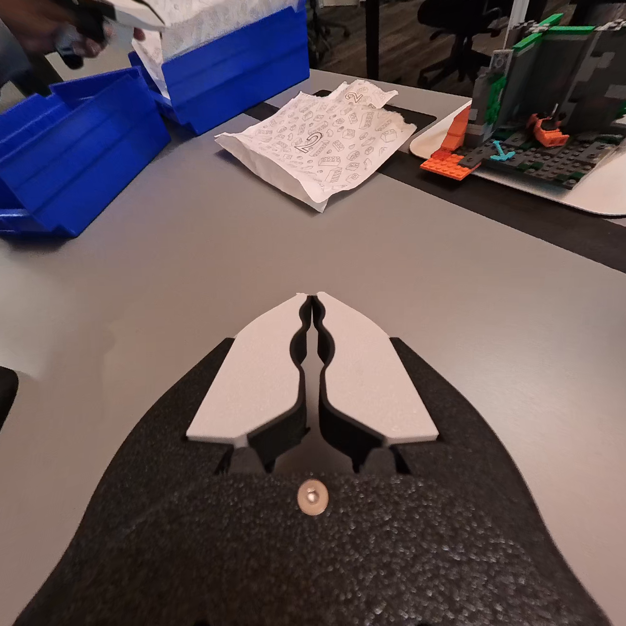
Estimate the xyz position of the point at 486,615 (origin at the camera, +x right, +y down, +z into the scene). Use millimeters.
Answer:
(25, 43, 37)

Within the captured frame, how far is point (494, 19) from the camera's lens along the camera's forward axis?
147.1cm

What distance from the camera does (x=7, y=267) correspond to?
357mm

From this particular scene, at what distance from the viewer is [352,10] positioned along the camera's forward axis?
372.7 cm

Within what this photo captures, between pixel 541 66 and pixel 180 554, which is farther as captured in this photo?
pixel 541 66

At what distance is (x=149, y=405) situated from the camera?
0.204 m

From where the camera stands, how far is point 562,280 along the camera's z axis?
0.194 meters

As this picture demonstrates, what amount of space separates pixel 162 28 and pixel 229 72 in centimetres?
12.2

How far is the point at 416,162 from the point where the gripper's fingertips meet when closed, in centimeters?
26.4

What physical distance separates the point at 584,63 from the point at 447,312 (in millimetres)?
254

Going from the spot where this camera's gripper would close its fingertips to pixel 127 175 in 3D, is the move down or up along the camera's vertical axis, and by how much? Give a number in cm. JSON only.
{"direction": "up", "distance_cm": 21.2}

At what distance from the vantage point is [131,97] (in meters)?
0.403

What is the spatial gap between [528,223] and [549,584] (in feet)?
0.877

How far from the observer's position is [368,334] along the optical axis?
97mm

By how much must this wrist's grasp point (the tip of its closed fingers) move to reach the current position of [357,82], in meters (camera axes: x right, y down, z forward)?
(0.067, -0.336, 0.249)

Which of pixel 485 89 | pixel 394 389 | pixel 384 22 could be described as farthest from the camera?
pixel 384 22

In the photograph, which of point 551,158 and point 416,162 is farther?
point 416,162

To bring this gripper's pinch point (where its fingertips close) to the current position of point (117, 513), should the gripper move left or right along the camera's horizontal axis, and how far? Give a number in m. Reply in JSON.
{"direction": "left", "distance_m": 0.038}

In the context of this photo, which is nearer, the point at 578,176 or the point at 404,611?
the point at 404,611

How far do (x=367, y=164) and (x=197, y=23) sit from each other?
332 millimetres

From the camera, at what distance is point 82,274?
315mm

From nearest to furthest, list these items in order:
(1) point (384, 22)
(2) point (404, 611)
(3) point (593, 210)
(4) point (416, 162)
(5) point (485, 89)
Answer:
1. (2) point (404, 611)
2. (3) point (593, 210)
3. (5) point (485, 89)
4. (4) point (416, 162)
5. (1) point (384, 22)

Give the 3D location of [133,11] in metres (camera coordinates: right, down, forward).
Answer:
(-0.214, -0.359, 0.313)

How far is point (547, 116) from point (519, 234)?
0.140m

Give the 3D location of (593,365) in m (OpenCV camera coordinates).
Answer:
(0.171, 0.032, 0.160)

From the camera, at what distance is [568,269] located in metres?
0.198

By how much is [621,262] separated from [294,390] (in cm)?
26.7
